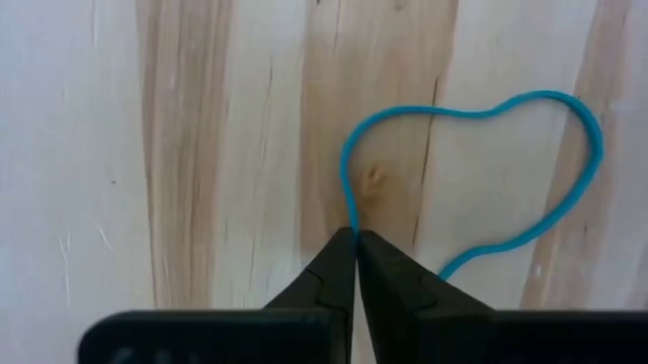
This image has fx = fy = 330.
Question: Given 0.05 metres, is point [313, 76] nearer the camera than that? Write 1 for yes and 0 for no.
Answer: 0

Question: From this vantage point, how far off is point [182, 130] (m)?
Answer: Roughly 0.071 metres

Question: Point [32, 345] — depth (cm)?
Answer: Roughly 8.7 centimetres

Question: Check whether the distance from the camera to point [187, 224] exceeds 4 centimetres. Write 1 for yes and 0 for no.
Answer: 1

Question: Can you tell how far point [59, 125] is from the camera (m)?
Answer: Roughly 0.069 metres

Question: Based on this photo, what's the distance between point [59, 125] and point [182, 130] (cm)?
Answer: Roughly 2.6 centimetres

